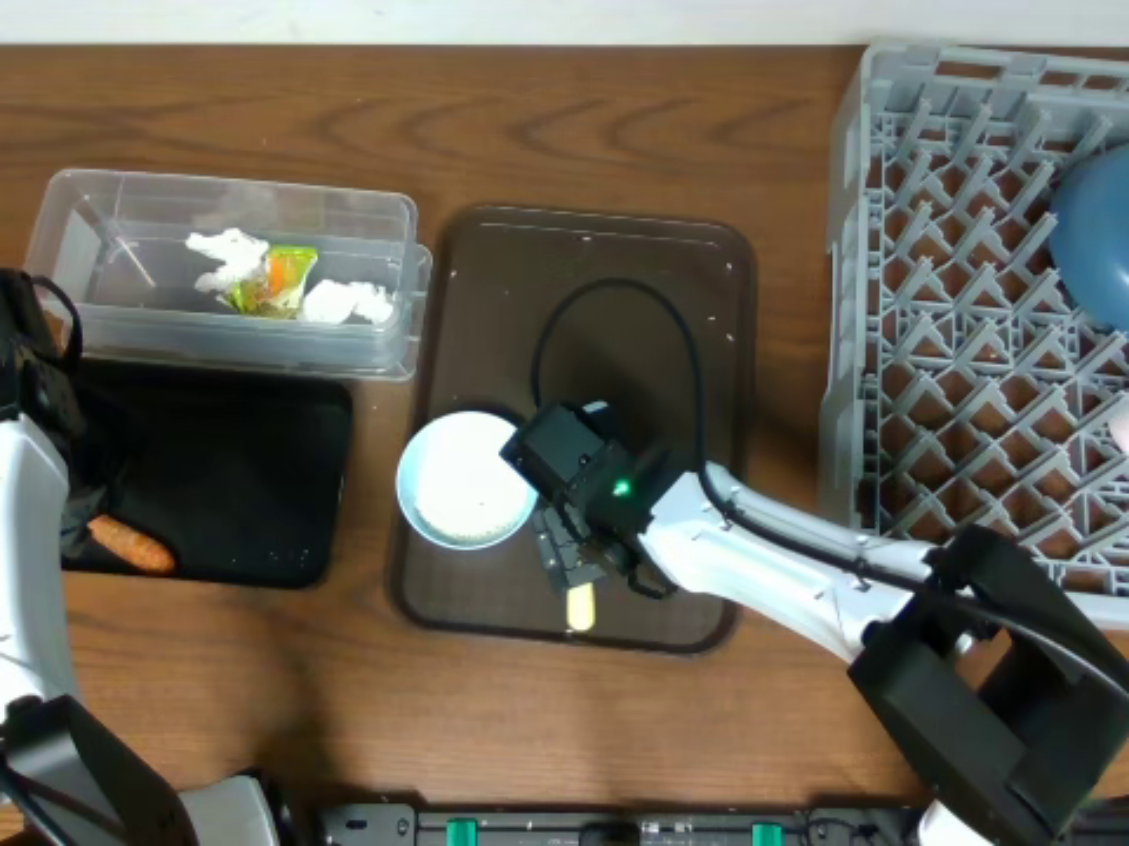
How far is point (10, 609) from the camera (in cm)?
45.5
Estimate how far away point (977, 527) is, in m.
0.477
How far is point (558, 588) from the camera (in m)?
0.839
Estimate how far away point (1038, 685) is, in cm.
47.4
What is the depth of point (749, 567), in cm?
54.9
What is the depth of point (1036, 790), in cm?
45.4
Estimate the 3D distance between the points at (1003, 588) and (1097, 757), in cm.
8.4
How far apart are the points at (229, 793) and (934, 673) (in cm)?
43.1
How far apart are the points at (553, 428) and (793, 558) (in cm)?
21.8
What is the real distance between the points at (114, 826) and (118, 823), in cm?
0.2
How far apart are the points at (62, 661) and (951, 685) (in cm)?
38.7
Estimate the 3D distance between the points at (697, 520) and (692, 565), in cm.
2.6
